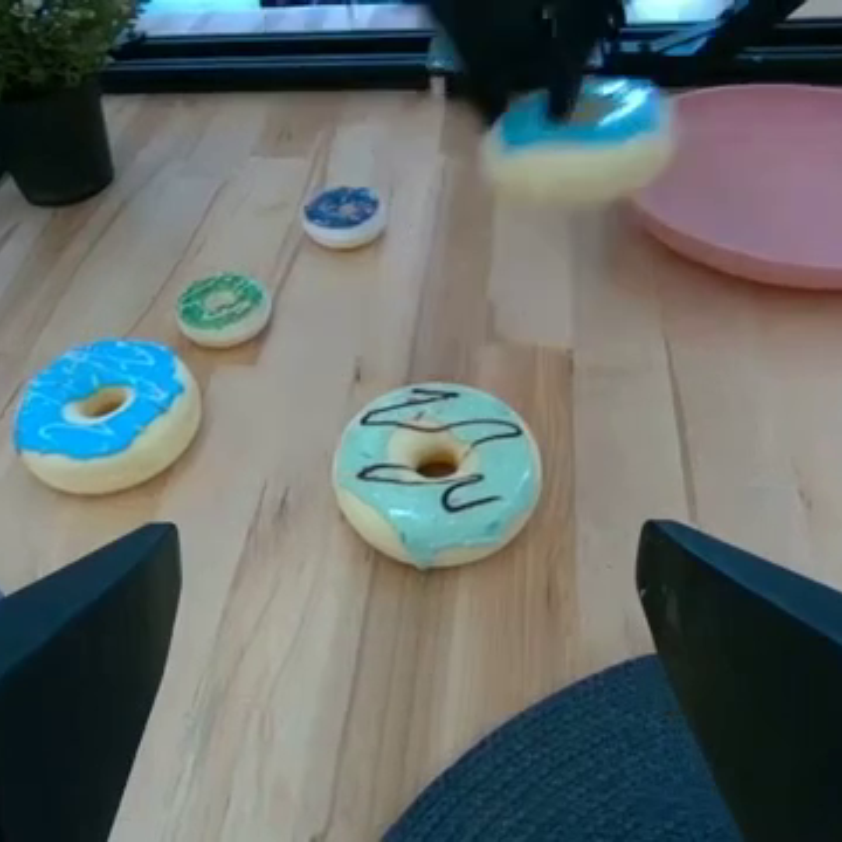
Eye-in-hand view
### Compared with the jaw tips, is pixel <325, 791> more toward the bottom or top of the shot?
bottom

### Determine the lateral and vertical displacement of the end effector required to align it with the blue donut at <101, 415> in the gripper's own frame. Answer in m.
left: 0.124 and down: 0.058

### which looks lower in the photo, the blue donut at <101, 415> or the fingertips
the fingertips

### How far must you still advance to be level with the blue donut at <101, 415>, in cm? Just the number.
23.4

